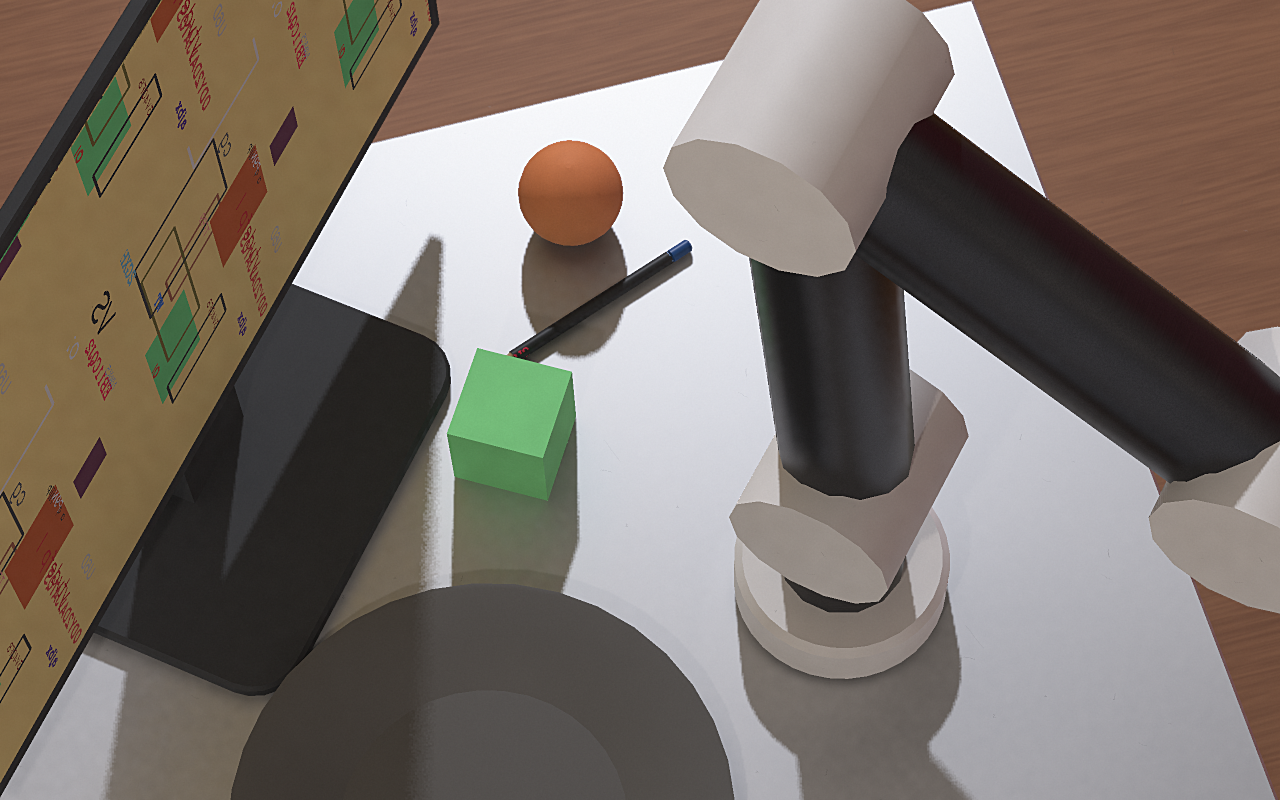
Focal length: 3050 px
In camera coordinates, the block at x=512, y=424 has a depth of 1.56 m.
In camera coordinates, the monitor at x=198, y=350 has a depth of 1.48 m.
In camera coordinates, the ball at x=570, y=193 has a depth of 1.61 m.
In camera coordinates, the pen at x=601, y=300 has a depth of 1.64 m.
In camera coordinates, the spot at x=254, y=173 has a depth of 1.46 m.
In camera coordinates, the spot at x=798, y=147 has a depth of 1.14 m.
